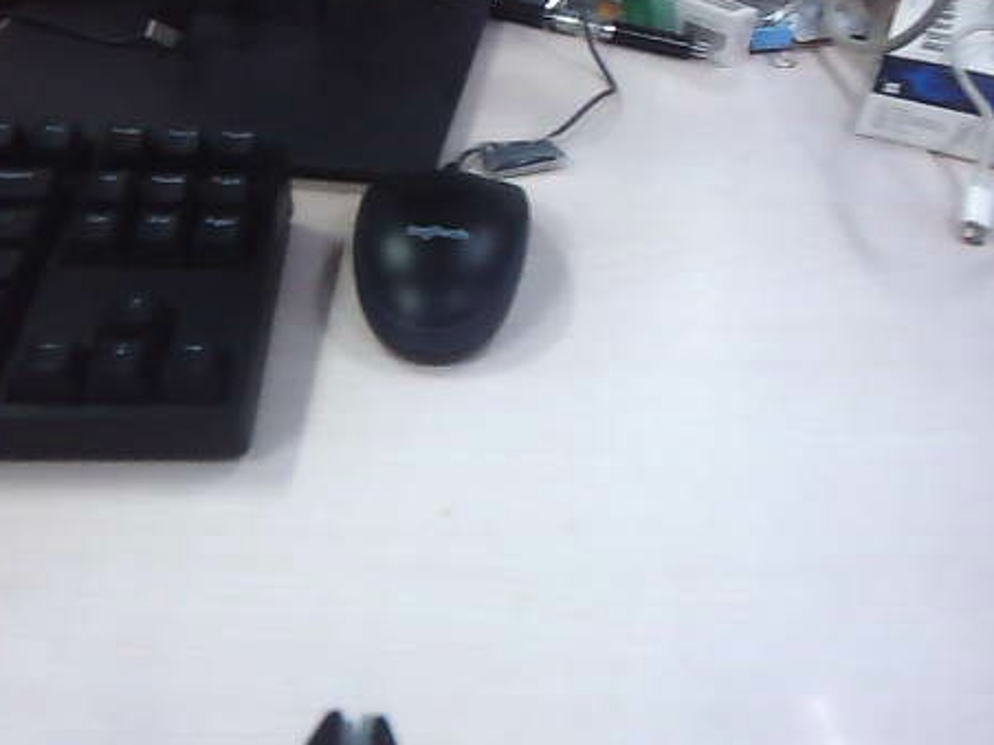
Operator: Does the black mouse located at column 443, row 256 measure less than 12 centimeters from side to side?
Robot: Yes.
Operator: How far back from the lens is the black mouse located at column 443, row 256?
Robot: ~32.7 centimeters.
